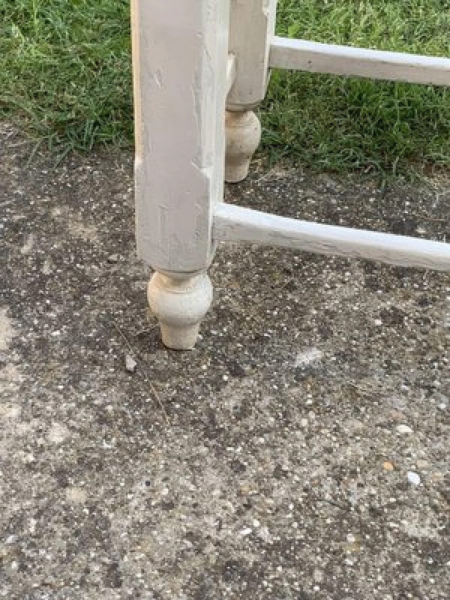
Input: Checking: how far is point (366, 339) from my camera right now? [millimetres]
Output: 1147 millimetres
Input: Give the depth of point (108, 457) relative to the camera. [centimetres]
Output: 104.9 centimetres
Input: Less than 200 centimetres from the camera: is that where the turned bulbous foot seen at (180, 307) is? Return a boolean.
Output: true
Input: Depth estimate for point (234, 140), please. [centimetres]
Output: 125.4 centimetres
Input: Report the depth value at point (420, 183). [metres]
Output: 1.318 metres
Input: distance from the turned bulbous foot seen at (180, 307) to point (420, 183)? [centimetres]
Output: 32.9 centimetres
